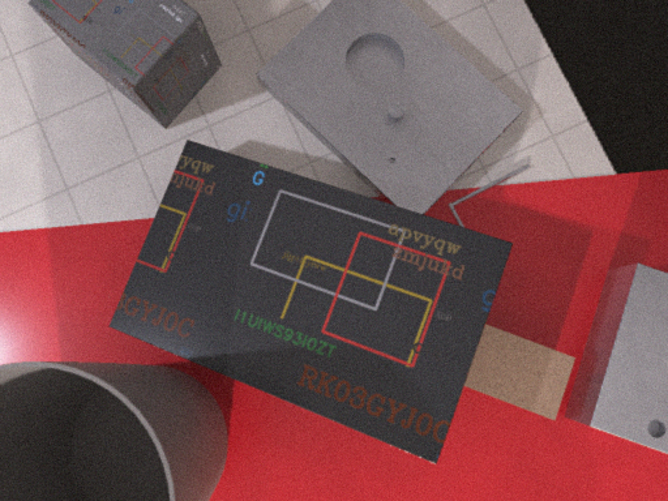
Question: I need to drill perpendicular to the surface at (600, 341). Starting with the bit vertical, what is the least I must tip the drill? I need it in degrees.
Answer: 90°

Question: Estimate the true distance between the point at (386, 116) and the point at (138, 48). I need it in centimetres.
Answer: 16.8 cm

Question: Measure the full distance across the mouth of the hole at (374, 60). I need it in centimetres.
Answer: 4.2 cm

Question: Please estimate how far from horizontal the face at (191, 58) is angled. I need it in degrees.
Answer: 90°

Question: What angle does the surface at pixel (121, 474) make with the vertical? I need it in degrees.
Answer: 90°

